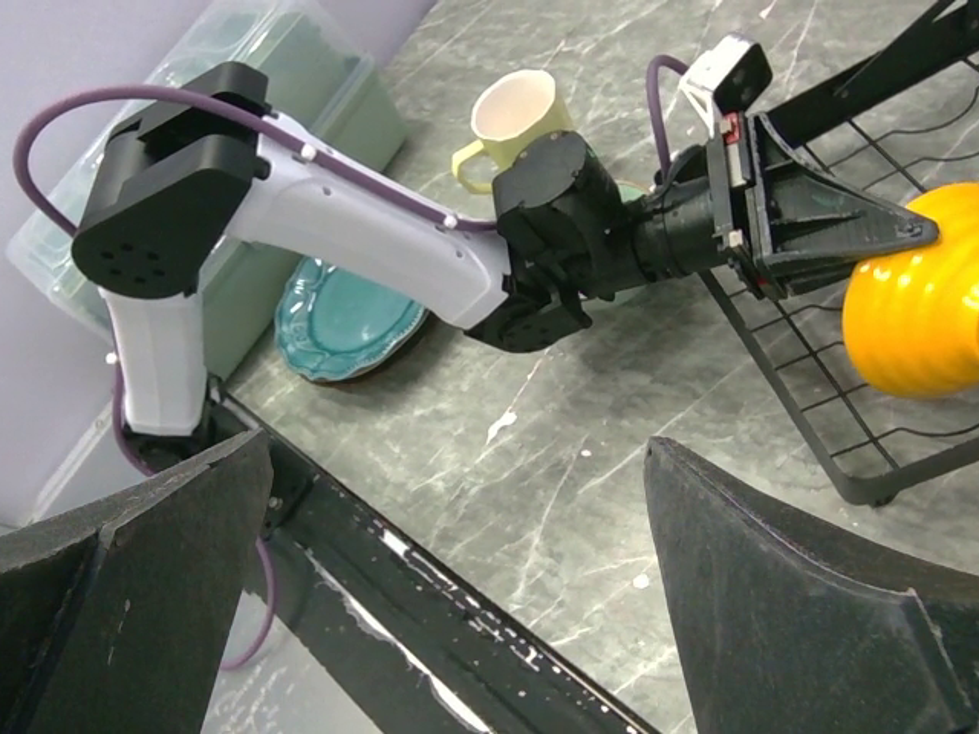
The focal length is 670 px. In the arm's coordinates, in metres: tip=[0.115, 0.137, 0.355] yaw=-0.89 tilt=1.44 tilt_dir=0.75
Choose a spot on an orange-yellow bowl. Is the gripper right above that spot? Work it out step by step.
Orange-yellow bowl: pixel (955, 305)
Where the gripper would land: (733, 651)
Offset right in the picture ≈ 0.155 m
Offset up in the picture ≈ 0.136 m
Picture right, in the arm's axes = (cos(yaw), sin(yaw)) = (cos(-0.89), sin(-0.89)) = (0.629, -0.777)
Picture up, in the arm's axes = (-sin(yaw), cos(yaw)) = (0.777, 0.629)
Move = offset right × picture right + offset up × picture up = 0.155 × (0.629, -0.777) + 0.136 × (0.777, 0.629) = (0.203, -0.035) m
New position = tip + move = (0.115, 0.137) + (0.203, -0.035) = (0.318, 0.102) m
Distance to move = √(0.203² + (-0.035)²) = 0.206 m
Lined up (within 0.02 m)? 0.206 ≥ 0.02, so no
